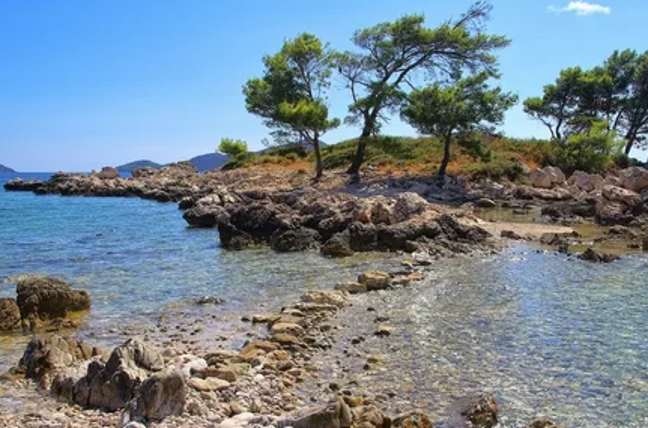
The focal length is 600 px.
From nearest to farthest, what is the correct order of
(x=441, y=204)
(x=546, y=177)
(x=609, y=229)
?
(x=609, y=229) < (x=441, y=204) < (x=546, y=177)

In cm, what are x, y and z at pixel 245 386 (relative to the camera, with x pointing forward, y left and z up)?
(1035, 135, -299)

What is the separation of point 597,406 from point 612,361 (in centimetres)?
257

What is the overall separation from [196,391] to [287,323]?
15.6 feet

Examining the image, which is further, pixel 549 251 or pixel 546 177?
pixel 546 177

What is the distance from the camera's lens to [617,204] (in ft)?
125

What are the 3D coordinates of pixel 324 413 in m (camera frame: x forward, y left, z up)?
(8.32, 0.00, -2.81)

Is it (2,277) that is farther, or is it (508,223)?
(508,223)

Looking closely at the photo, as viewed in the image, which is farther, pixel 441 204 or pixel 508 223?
pixel 441 204

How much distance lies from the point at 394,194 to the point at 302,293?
2804 cm

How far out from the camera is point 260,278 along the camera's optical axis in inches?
860

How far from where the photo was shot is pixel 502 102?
168 ft

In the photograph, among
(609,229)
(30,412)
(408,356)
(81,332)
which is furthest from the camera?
(609,229)

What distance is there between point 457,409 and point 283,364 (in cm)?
367

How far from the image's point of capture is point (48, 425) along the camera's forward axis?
28.5 ft

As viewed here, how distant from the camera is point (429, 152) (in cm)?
6397

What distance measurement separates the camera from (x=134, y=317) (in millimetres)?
16436

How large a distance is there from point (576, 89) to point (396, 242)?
50382 mm

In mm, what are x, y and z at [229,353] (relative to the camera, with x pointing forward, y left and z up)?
(12138, 1905, -2831)

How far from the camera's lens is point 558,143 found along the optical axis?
209ft

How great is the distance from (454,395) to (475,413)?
43.2 inches

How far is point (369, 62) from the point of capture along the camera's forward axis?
5233cm

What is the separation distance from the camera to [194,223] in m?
39.5
